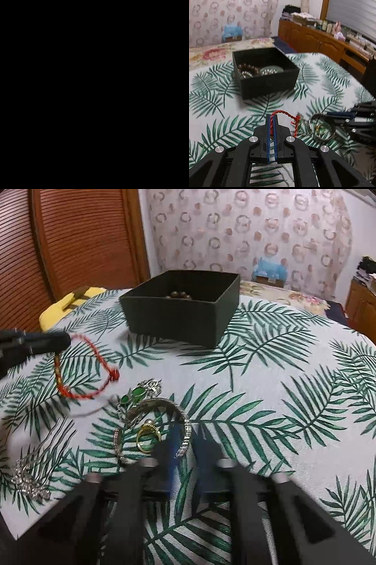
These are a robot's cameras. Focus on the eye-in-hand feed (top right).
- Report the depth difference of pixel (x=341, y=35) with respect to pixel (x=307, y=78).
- 33.9 inches.
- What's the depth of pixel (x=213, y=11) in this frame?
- 45.9 inches.
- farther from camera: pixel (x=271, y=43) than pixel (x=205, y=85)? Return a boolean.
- True
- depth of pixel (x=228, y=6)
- 49.5 inches.
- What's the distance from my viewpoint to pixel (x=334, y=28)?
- 51.2 inches.
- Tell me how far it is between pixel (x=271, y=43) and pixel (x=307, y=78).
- 44.4 inches.
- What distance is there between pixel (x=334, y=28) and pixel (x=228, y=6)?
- 70.6 inches.
